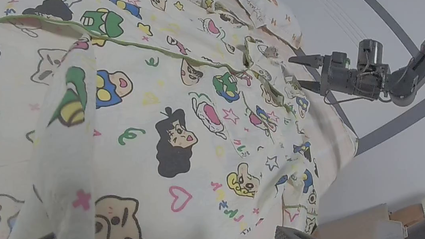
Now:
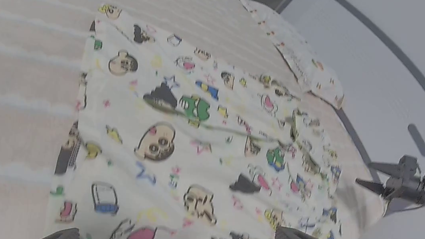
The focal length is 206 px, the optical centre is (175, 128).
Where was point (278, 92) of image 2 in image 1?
[224, 17]
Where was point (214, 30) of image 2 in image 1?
out of view
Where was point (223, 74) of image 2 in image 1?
out of view
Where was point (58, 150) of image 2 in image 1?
out of view
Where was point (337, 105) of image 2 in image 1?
[295, 44]
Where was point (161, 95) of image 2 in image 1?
[51, 9]
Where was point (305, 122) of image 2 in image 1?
[260, 49]
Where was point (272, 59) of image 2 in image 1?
out of view
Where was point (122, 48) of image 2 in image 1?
out of view
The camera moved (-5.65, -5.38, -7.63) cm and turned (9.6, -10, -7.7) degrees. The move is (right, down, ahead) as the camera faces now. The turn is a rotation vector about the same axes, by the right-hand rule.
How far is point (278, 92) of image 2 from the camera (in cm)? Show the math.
Match in image 1: (224, 17)
Lens distortion: too large to triangulate
Depth ~ 46.4 cm
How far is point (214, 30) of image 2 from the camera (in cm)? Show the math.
Match in image 1: out of view, so can't triangulate
Depth ~ 56.3 cm
